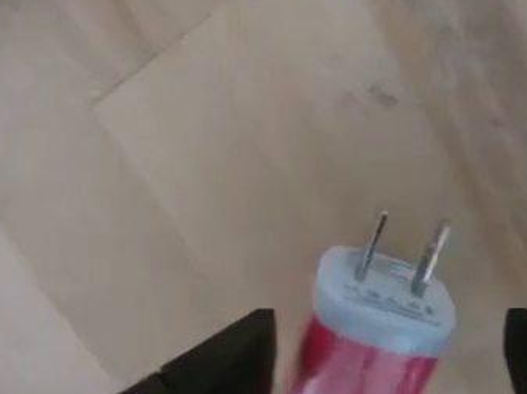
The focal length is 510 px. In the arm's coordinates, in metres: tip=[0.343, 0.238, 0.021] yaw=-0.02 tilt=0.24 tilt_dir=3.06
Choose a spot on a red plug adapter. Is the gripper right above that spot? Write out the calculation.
Red plug adapter: pixel (368, 368)
Going straight down, the gripper lands at: (389, 331)
Error right in the picture ≈ -0.001 m
Error up in the picture ≈ 0.001 m
Picture right, in the arm's axes = (cos(yaw), sin(yaw)) = (cos(-0.02), sin(-0.02)) = (1.000, -0.020)
Picture up, in the arm's axes = (-sin(yaw), cos(yaw)) = (0.020, 1.000)
Move = error right · picture right + error up · picture up = -0.001 · (1.000, -0.020) + 0.001 · (0.020, 1.000) = (-0.001, 0.001) m
Target = tip + move = (0.343, 0.238) + (-0.001, 0.001) = (0.342, 0.239) m
Distance to move = √((-0.001)² + 0.001²) = 0.001 m
Lined up (within 0.02 m)? 0.001 < 0.02, so yes
